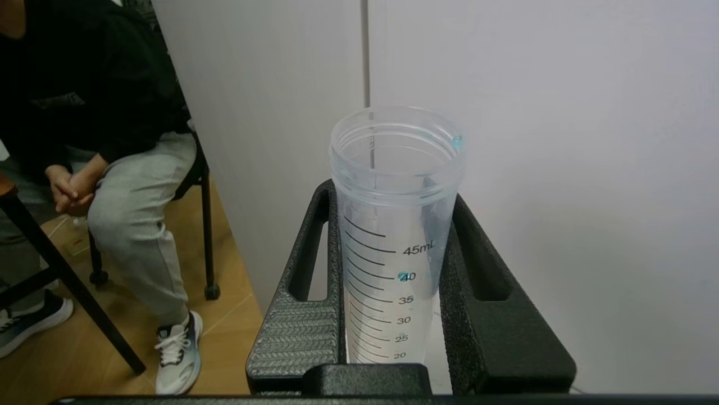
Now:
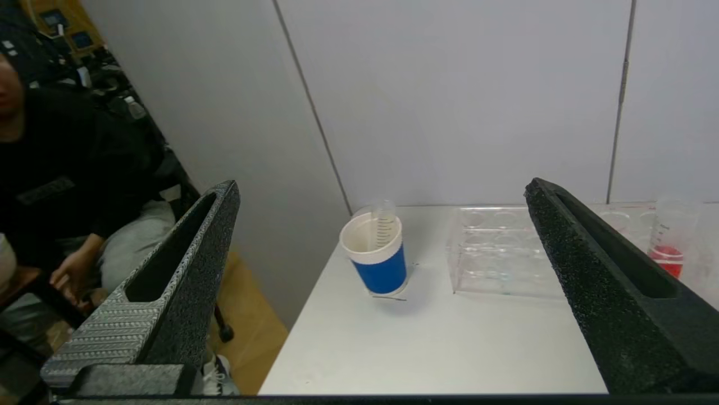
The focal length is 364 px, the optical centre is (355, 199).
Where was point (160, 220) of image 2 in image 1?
[175, 157]
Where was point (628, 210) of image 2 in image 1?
out of view
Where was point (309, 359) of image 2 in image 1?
out of view
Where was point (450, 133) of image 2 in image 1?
[558, 275]
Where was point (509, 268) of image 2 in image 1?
out of view
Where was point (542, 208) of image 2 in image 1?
on the gripper
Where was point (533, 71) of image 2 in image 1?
out of view
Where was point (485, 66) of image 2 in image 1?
[689, 223]
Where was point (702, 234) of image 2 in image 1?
out of view
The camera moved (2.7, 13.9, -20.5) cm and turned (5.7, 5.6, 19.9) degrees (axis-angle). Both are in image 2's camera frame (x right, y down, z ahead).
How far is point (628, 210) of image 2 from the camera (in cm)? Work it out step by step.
Same point in image 1: out of view, so can't triangulate
Depth ≈ 47.4 cm
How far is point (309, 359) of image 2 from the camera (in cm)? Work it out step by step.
Same point in image 1: out of view, so can't triangulate
Depth ≈ 45.4 cm
